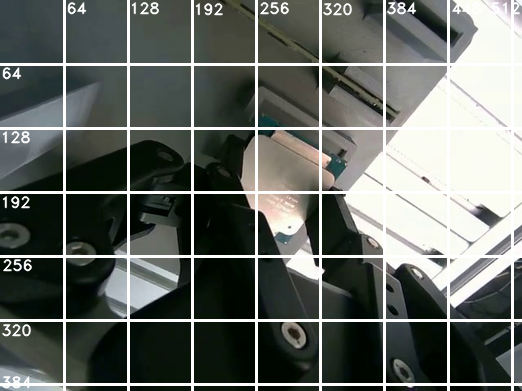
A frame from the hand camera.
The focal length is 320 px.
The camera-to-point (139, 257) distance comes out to 207 millimetres.
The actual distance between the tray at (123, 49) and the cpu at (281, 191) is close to 99 millimetres.
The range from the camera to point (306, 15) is 142 millimetres.
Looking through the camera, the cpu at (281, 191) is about 143 millimetres away.
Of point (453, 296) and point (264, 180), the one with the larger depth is point (453, 296).
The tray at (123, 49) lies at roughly 149 millimetres from the camera.
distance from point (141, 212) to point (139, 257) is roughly 117 millimetres
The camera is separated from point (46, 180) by 74 millimetres.
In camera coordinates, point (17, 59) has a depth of 152 millimetres.
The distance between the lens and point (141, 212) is 103 millimetres.
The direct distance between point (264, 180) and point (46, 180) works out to 84 millimetres.
